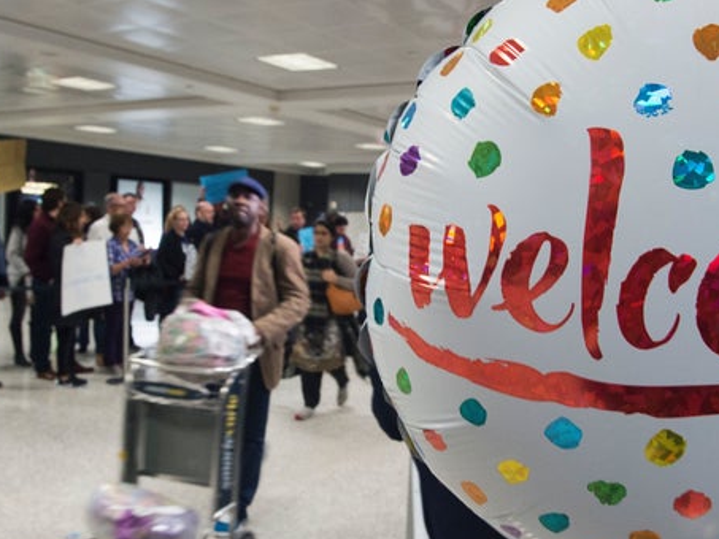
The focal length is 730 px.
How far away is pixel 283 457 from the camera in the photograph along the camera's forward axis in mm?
4041

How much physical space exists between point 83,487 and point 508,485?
3.31 metres

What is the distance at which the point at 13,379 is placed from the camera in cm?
585

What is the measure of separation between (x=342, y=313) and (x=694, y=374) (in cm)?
426

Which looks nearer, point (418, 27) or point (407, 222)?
point (407, 222)

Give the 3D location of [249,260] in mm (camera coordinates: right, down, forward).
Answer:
(-428, -33, 2923)

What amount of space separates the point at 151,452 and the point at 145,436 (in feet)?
0.20

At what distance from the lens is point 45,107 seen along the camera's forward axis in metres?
12.7

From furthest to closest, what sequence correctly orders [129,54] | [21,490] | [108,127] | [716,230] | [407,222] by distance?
[108,127], [129,54], [21,490], [407,222], [716,230]

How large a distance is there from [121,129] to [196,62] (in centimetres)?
617

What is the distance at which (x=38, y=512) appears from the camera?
10.7 ft

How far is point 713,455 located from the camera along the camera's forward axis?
61 cm

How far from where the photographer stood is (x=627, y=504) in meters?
0.65

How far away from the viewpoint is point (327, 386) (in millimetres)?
5885

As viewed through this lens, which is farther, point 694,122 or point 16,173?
point 16,173

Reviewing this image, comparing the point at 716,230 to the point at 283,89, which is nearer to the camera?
the point at 716,230

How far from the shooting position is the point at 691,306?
22.7 inches

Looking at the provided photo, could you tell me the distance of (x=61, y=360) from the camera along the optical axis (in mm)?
5787

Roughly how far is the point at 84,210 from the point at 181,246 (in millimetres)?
806

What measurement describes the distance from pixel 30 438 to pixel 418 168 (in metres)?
4.23

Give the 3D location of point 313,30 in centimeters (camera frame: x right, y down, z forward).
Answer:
(-42, -226, 701)

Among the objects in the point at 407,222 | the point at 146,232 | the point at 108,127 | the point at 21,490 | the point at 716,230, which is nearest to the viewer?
the point at 716,230

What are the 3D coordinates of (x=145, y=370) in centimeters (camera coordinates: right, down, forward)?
(-73, 35, 257)
